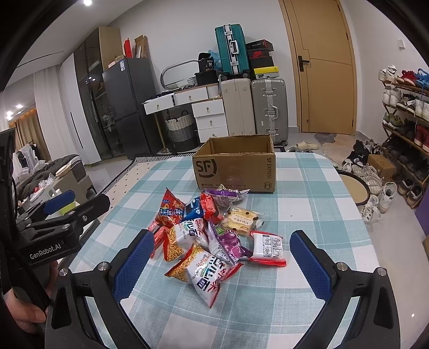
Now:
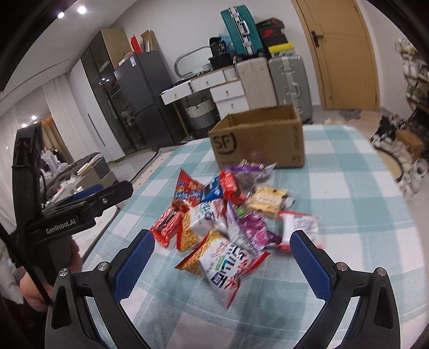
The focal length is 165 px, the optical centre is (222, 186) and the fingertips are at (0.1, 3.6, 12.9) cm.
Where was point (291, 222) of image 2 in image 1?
[260, 240]
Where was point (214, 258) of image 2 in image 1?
[199, 267]
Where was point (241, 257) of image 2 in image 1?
[220, 266]
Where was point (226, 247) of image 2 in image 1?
[208, 258]
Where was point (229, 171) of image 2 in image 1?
[208, 194]
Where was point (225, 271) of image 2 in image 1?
[208, 277]
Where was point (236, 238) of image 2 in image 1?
[216, 252]
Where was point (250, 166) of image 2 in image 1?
[227, 191]
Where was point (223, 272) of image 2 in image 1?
[206, 278]
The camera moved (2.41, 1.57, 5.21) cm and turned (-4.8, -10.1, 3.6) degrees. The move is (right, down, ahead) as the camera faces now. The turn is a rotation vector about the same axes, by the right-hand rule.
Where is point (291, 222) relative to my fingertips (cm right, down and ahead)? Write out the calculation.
In image 1: (260, 240)
Lens distortion: small
Corrected for the turn = (260, 240) rotated by (4.8, 10.1, -3.6) degrees = (294, 224)
Shift in x = 294 − 291 = 3 px, too small to triangulate
Estimated depth ≈ 22.7 cm
Right of the camera ≈ 10.4 cm
Down from the camera ≈ 5.4 cm
Offset = (right, down, depth) − fingertips = (10.4, 5.4, 22.7) − (0.1, 3.6, 12.9) = (10.3, 1.8, 9.8) cm
Would the fingertips close on that exact spot? no
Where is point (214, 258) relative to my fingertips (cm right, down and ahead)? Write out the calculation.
In image 1: (199, 267)
Lens distortion: too large to triangulate
Estimated depth ≈ 19.6 cm
Right of the camera ≈ -0.9 cm
Down from the camera ≈ 9.2 cm
Offset = (right, down, depth) − fingertips = (-0.9, 9.2, 19.6) − (0.1, 3.6, 12.9) = (-1.0, 5.6, 6.7) cm
Would the fingertips close on that exact spot? no
